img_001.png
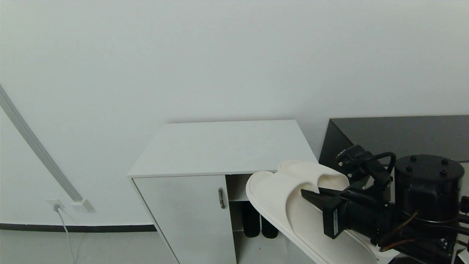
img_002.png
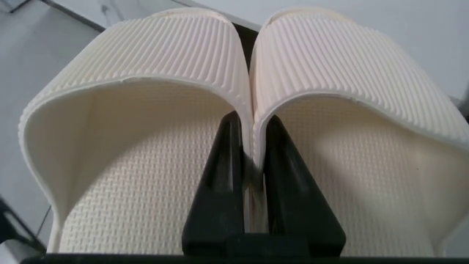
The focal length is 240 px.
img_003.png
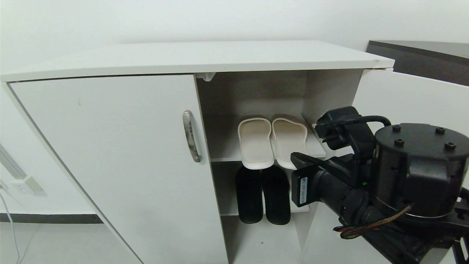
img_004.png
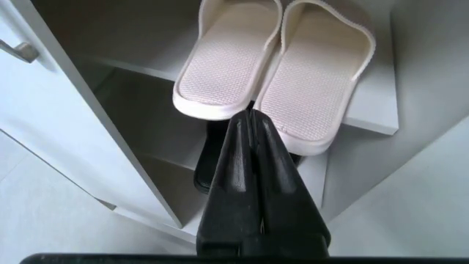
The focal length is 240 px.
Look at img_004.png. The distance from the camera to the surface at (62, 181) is 0.781 meters.
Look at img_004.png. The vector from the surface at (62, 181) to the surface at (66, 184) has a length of 0.021 meters.
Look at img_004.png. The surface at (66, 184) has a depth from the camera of 0.773 meters.
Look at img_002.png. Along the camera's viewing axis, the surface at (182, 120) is 0.164 meters out.
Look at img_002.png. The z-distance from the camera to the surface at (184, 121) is 0.164 meters.
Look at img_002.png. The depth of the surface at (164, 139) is 0.164 meters.
